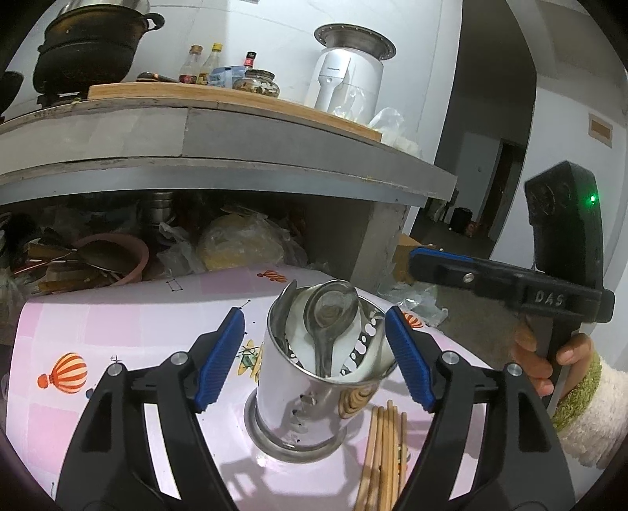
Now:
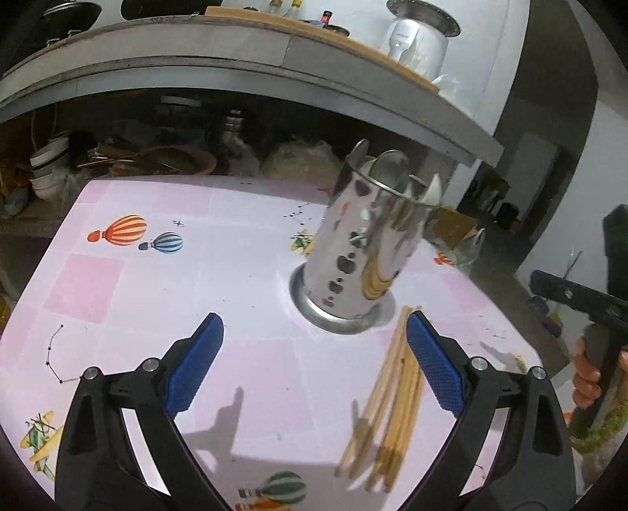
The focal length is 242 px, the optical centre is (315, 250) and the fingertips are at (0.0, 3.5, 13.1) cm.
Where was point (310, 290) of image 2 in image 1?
[268, 422]
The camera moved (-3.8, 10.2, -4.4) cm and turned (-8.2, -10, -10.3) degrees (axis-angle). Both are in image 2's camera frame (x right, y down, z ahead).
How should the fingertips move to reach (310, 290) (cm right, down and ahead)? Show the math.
Same point in image 1: (268, 422)
Lens distortion: too large to triangulate
Estimated depth ≈ 27.6 cm
Right of the camera = (x − centre x) × depth / focal length = (310 − 315) × 27.6 / 242 = -0.6 cm
Down from the camera = (y − centre y) × depth / focal length = (290 − 250) × 27.6 / 242 = 4.6 cm
Offset = (right, down, depth) − fingertips = (-0.6, 4.6, 27.6) − (0.0, 3.5, 13.1) = (-0.6, 1.1, 14.5) cm
Between the fingers? no
